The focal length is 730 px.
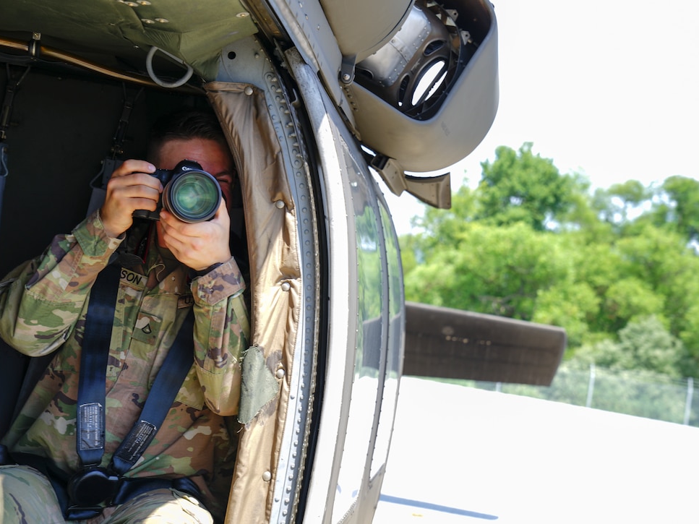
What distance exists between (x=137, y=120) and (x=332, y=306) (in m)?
1.22

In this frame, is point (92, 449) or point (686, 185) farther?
point (686, 185)

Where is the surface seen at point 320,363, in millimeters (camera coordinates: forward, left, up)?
(1841, 73, -256)

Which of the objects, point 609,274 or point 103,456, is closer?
point 103,456

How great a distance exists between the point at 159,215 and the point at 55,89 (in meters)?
1.17

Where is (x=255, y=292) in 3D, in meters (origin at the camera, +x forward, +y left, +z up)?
(1.81, 0.23, -0.08)

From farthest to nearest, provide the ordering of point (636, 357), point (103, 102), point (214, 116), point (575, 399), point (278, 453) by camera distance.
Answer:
1. point (636, 357)
2. point (575, 399)
3. point (103, 102)
4. point (214, 116)
5. point (278, 453)

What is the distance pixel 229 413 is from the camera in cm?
188

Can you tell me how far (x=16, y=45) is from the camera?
2.25 m

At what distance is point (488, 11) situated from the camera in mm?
2751

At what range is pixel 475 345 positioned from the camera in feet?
18.6

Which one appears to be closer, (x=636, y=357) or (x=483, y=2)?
(x=483, y=2)

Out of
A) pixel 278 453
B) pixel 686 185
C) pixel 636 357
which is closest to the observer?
pixel 278 453

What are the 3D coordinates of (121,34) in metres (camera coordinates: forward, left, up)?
(2.02, 0.63, 0.63)

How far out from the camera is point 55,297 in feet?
6.03

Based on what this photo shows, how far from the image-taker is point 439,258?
39152 millimetres

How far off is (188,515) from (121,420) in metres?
0.33

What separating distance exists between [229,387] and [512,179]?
44010 millimetres

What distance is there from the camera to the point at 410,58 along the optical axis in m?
2.65

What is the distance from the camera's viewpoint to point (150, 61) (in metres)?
2.02

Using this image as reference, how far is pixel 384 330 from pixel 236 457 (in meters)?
0.72

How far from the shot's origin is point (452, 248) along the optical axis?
4035 cm

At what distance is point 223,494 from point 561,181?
1789 inches
